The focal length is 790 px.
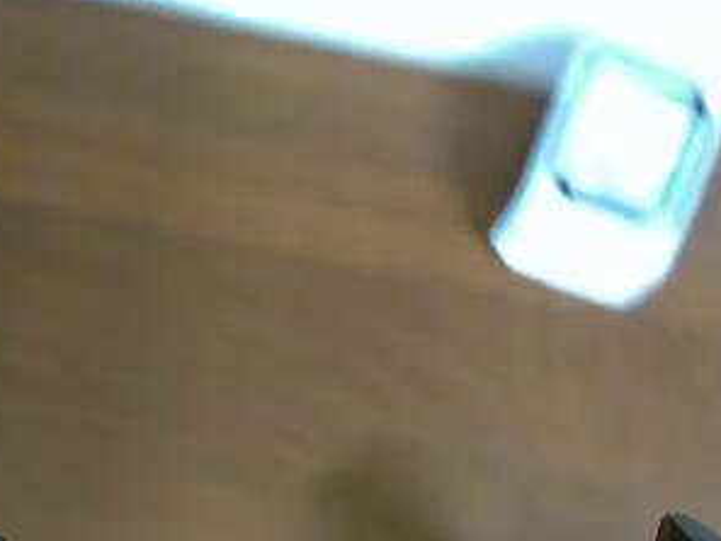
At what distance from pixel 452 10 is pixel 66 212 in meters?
0.27

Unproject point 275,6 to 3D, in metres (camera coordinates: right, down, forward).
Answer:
(-0.056, -0.170, 0.511)

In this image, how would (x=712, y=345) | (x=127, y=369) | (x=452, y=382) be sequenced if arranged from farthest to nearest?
1. (x=712, y=345)
2. (x=452, y=382)
3. (x=127, y=369)

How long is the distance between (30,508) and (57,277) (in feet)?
0.44

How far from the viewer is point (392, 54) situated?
543mm

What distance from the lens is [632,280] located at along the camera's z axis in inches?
19.06

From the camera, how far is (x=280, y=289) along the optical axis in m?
0.49

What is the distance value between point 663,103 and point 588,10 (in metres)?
0.07

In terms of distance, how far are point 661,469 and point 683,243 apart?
152 millimetres

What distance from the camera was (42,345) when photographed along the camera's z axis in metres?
0.45

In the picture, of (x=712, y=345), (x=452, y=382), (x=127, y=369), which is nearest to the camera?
(x=127, y=369)

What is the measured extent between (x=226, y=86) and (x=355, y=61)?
8.9 cm

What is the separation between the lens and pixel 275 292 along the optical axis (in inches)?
19.17

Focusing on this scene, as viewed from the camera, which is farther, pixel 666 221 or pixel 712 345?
pixel 712 345

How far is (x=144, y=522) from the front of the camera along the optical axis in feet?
1.43

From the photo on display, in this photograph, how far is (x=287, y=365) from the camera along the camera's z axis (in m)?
0.47

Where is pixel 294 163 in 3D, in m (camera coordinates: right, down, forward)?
(-0.043, -0.069, 0.513)

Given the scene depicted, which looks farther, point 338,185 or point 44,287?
point 338,185

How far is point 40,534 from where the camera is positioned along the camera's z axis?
0.42 m

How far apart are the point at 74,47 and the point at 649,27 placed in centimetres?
36.0

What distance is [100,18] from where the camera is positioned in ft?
1.71

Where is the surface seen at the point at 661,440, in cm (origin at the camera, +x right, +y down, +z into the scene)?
(18.8, 10.7, 50.0)

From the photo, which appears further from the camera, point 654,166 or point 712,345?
point 712,345
